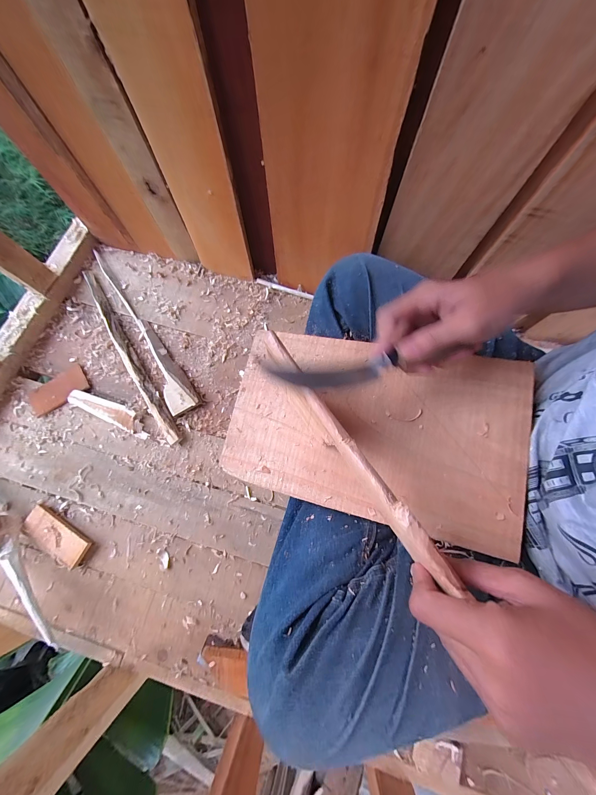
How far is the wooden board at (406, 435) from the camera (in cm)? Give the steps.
Edge pixels: (228, 425), (528, 463)
Physical size ≈ 35.0 cm
Apparent size = √((528 - 228)² + (463 - 425)²) = 302 px
Focal length ≈ 280 px
Depth = focal length × physical size / apparent size = 280 × 35.0 / 302 = 32.5 cm
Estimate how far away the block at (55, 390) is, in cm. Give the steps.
Edge pixels: (31, 408), (85, 373)
Physical size ≈ 12.2 cm
Apparent size = √((85 - 31)² + (408 - 373)²) = 64 px
Depth = focal length × physical size / apparent size = 280 × 12.2 / 64 = 53.4 cm
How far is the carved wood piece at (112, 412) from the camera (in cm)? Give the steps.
Edge pixels: (68, 395), (148, 435)
Physical size ≈ 16.5 cm
Apparent size = √((148 - 68)² + (435 - 395)²) = 89 px
Depth = focal length × physical size / apparent size = 280 × 16.5 / 89 = 51.9 cm
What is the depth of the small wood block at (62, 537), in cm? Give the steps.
Edge pixels: (28, 514), (85, 560)
Physical size ≈ 12.1 cm
Apparent size = √((85 - 28)² + (560 - 514)²) = 73 px
Depth = focal length × physical size / apparent size = 280 × 12.1 / 73 = 46.4 cm
